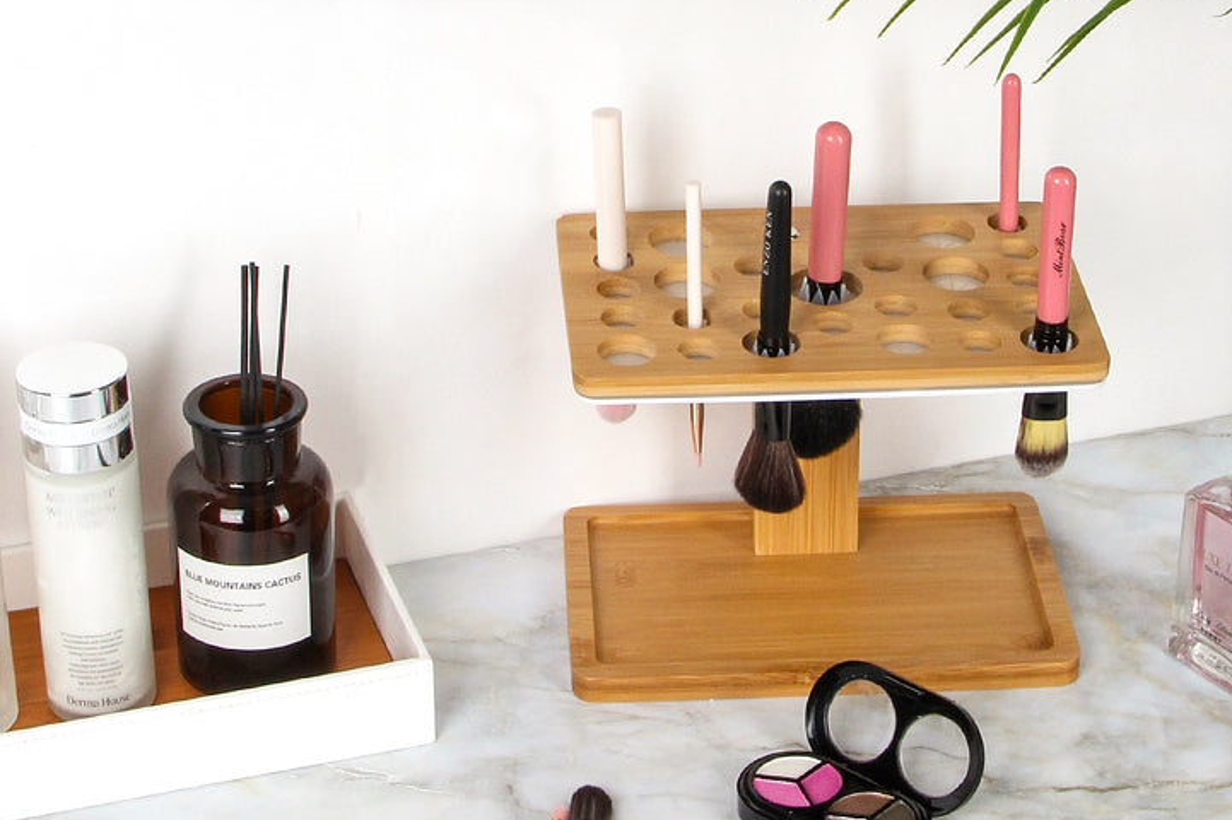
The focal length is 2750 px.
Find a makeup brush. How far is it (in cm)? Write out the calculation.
Pixel: (827, 287)
Edge pixels: (821, 455), (831, 120)
Span in the image = √((831 - 821)² + (455 - 120)²) = 335 px
Physical span ≈ 13.7 cm
Depth = focal length × physical span / span in the image = 2750 × 13.7 / 335 = 112.5 cm
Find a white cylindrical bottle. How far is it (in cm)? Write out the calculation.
Pixel: (88, 528)
Edge pixels: (70, 344), (101, 709)
Span in the image = √((101 - 70)² + (709 - 344)²) = 366 px
Physical span ≈ 13.9 cm
Depth = focal length × physical span / span in the image = 2750 × 13.9 / 366 = 104.4 cm
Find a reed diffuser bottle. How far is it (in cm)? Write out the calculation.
Pixel: (250, 532)
Edge pixels: (253, 269), (257, 682)
Span in the image = √((257 - 253)² + (682 - 269)²) = 413 px
Physical span ≈ 15.9 cm
Depth = focal length × physical span / span in the image = 2750 × 15.9 / 413 = 105.9 cm
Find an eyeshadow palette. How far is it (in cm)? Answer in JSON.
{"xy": [862, 784], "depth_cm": 106.0}
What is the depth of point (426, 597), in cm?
118.5
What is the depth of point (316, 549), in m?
1.070
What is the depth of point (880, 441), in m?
1.275
